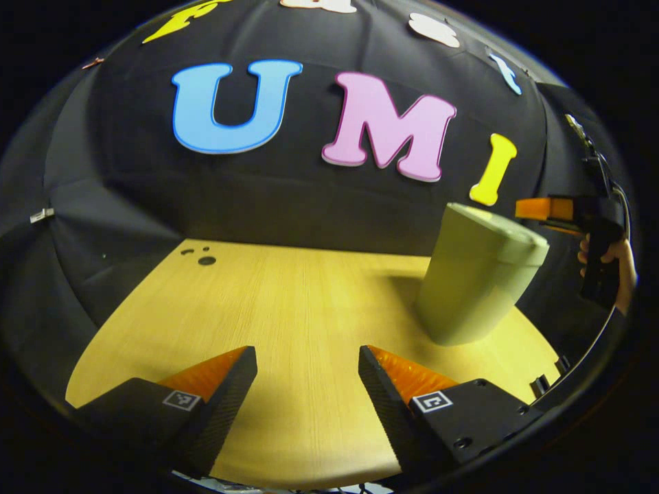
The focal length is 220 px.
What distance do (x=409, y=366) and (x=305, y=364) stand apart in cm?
26.4

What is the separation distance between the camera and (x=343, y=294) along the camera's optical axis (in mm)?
525

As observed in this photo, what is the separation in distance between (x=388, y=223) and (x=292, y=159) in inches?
13.69

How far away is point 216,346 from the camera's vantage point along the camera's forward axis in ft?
1.030

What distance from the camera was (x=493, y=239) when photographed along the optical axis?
0.264 meters

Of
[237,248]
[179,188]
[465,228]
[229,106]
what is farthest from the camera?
[237,248]

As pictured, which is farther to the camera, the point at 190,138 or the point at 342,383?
the point at 190,138

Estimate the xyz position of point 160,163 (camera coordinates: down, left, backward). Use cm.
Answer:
(-27.4, 46.9, -44.6)

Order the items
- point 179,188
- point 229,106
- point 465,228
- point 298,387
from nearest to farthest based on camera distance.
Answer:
1. point 298,387
2. point 465,228
3. point 229,106
4. point 179,188

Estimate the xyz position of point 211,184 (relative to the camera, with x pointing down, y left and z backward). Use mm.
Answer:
(-198, 321, -531)

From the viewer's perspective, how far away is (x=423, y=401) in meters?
0.065

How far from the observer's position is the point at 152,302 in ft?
1.203

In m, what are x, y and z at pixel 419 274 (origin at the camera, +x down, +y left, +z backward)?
(0.097, -0.283, -0.657)

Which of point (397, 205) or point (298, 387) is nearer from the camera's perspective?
point (298, 387)

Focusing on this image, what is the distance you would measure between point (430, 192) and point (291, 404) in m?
0.665

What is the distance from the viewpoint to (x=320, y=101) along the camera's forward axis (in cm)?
43.4

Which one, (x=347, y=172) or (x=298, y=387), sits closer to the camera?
(x=298, y=387)

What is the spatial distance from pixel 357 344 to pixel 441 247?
0.276 m

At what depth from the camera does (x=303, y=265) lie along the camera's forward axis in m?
0.626

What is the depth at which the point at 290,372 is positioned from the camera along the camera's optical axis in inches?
11.72

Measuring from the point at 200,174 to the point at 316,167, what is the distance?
320 mm

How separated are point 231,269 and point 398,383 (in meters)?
0.548

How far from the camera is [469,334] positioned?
35.3cm
